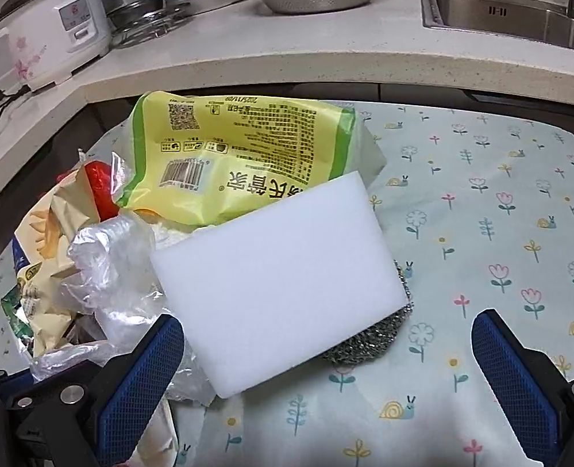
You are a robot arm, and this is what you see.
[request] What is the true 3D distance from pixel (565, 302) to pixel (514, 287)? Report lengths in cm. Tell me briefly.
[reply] A straight line from pixel (565, 302) to pixel (514, 287) would be 4.2 centimeters long.
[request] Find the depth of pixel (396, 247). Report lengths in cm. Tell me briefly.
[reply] Measured from the camera, pixel (396, 247) is 25.4 centimeters away.
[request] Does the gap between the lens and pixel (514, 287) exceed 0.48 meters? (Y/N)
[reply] N
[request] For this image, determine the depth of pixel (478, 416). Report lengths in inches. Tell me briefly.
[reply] Pixel (478, 416) sits 6.3 inches from the camera.
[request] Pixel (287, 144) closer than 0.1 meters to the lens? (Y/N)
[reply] N
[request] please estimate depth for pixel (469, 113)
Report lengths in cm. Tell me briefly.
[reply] Measured from the camera, pixel (469, 113) is 36.3 centimeters away.
